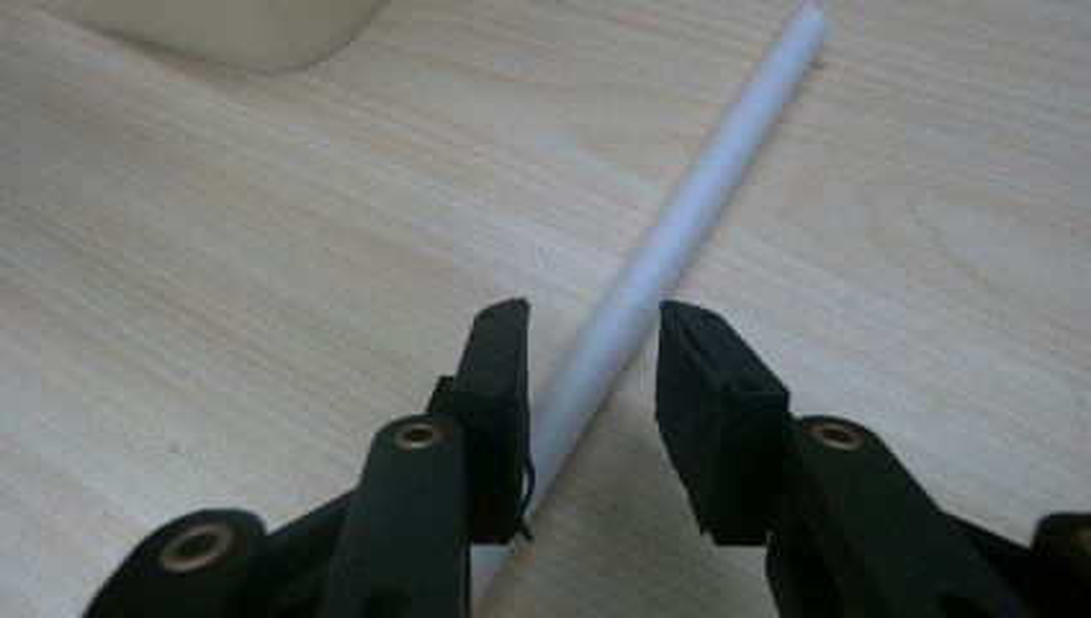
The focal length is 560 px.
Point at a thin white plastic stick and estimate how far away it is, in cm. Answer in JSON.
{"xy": [569, 397], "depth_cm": 11.4}
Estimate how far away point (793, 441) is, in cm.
6.7
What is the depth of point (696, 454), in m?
0.079
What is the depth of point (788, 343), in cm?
12.6
